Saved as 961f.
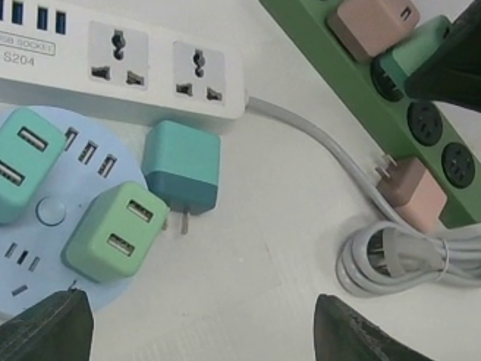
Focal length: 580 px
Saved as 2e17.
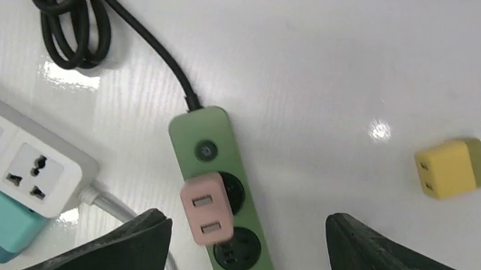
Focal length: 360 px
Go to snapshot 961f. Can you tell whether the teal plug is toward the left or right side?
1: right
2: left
2
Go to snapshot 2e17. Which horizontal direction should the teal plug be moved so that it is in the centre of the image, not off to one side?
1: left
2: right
2
